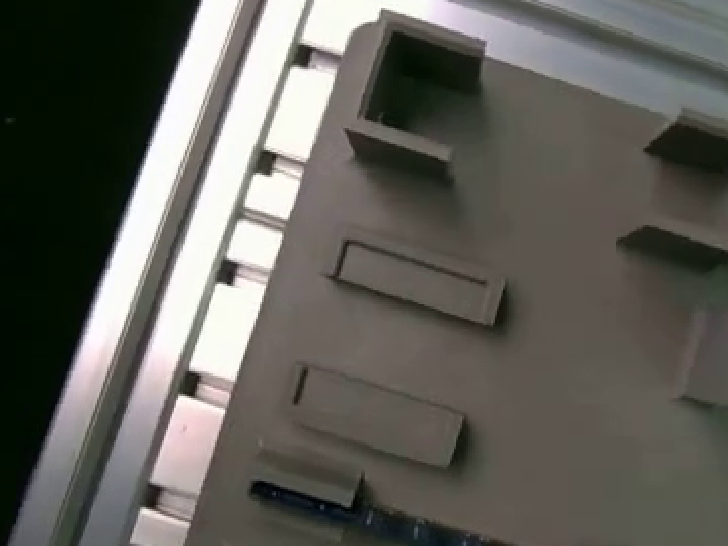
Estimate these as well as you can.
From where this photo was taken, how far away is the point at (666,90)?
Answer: 0.273 metres
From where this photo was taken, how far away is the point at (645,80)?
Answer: 0.274 metres
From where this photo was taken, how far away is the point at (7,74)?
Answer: 1.090 metres
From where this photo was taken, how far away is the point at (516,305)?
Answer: 0.266 metres
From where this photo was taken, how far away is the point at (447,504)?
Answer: 0.264 metres
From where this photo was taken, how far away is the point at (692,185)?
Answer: 0.263 metres
